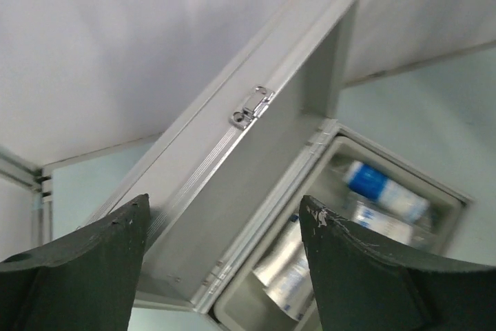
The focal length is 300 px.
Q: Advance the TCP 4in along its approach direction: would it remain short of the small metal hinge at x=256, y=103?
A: no
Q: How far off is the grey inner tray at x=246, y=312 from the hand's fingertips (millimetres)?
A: approx. 194mm
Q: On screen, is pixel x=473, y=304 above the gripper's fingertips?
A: no
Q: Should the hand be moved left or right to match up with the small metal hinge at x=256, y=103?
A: right
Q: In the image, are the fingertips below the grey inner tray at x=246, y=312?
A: no
